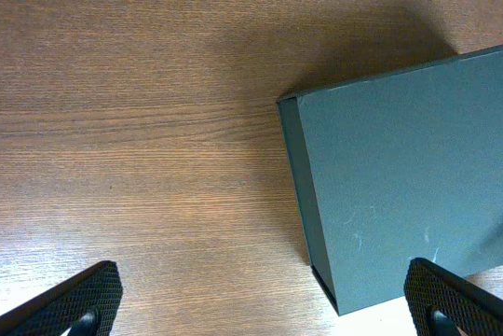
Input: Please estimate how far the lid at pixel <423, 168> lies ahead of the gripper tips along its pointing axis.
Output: 5.5 inches
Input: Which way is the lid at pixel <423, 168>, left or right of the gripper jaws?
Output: Right
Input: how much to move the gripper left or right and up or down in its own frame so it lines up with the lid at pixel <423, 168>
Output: Right by 4.9 inches; down by 1.2 inches
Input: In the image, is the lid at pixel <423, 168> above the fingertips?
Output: Yes
